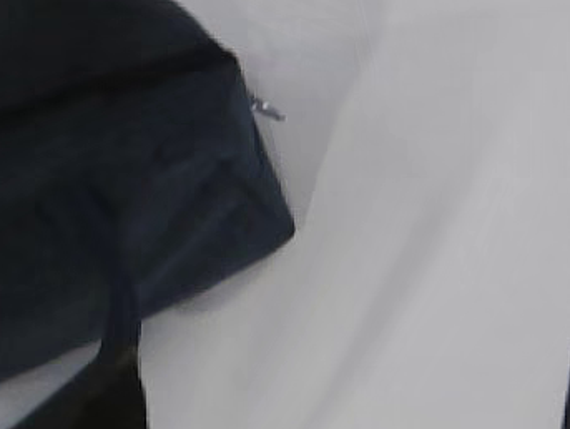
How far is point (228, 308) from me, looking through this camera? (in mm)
around 477 millimetres
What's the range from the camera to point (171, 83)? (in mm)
around 336 millimetres
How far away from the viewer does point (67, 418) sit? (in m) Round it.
around 0.10 metres
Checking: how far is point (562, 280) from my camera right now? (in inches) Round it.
around 18 inches
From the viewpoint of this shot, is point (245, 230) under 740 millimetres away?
yep
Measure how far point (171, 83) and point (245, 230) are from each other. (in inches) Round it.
around 4 inches
